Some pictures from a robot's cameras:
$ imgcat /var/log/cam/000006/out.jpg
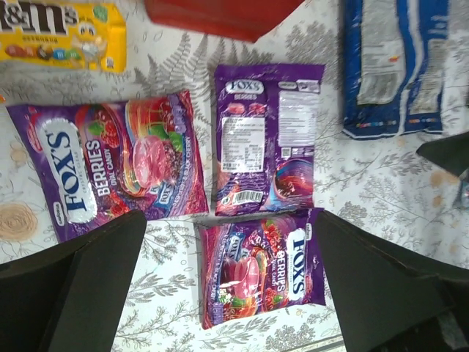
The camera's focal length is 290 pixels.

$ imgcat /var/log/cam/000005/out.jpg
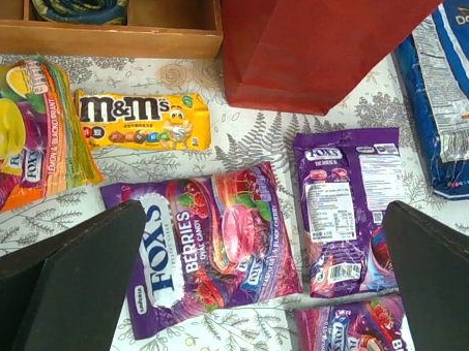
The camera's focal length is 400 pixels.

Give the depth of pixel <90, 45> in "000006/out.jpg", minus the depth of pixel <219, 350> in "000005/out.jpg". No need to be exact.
-12 cm
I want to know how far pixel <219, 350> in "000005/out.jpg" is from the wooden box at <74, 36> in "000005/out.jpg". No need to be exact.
32 cm
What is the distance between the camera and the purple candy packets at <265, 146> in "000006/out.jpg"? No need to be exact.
32 cm
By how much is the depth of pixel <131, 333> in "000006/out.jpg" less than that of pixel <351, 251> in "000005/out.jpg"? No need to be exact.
7 cm
